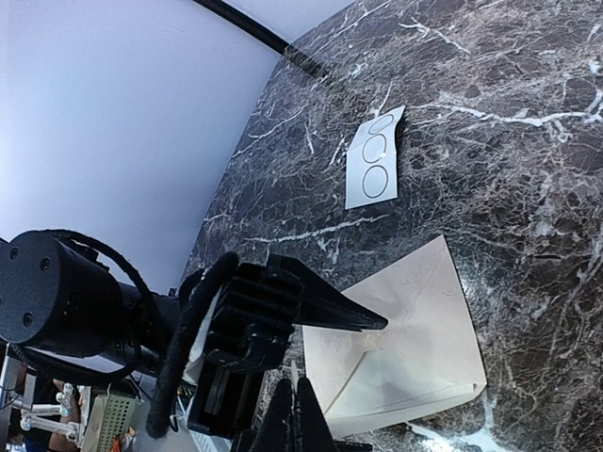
Does pixel (267, 378) fall at a range of less than 20cm from the camera? Answer yes or no.
no
Estimate the distance from the camera to pixel (50, 104).
56cm
How far is pixel (331, 201) from where the picture was taken?
35cm
Now find how far pixel (331, 201) is from pixel (50, 104).
68cm
What's the z-distance of pixel (112, 38) from the camera?
61cm
Depth comparison between pixel (318, 425) and pixel (453, 104): which is farther?
pixel (453, 104)
So how far away from us is pixel (50, 246) in this picture?
12cm
